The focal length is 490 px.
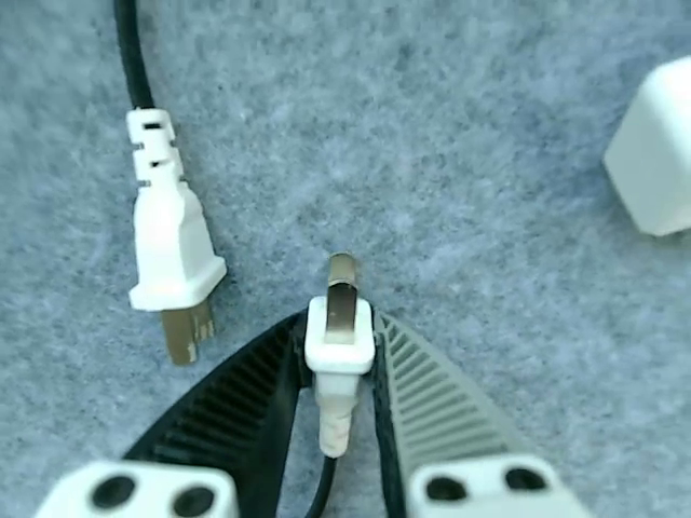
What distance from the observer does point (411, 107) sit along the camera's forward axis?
0.104 metres

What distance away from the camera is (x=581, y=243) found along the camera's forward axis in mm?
113

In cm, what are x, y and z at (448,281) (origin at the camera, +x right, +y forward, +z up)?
(2.5, 11.8, -0.5)

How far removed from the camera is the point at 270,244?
117mm

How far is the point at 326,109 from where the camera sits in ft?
0.344

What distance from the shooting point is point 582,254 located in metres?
0.114

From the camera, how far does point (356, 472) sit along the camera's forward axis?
142 mm

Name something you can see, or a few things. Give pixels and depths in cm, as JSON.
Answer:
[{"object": "white two-prong plug", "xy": [340, 350], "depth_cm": 11.1}, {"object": "white outlet socket", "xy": [655, 162], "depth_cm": 8.7}]

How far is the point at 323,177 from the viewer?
110 millimetres

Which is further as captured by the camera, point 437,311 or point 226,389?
point 437,311

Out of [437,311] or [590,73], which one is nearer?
[590,73]

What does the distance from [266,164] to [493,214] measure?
0.053 meters

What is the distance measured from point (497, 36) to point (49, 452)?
0.164 metres

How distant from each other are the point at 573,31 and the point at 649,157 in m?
0.030

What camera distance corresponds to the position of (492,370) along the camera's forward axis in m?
0.127

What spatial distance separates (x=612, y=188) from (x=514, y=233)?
23mm

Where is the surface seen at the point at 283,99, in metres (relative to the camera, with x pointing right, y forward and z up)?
(-0.013, 0.104, 0.034)

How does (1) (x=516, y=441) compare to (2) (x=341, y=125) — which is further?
(2) (x=341, y=125)
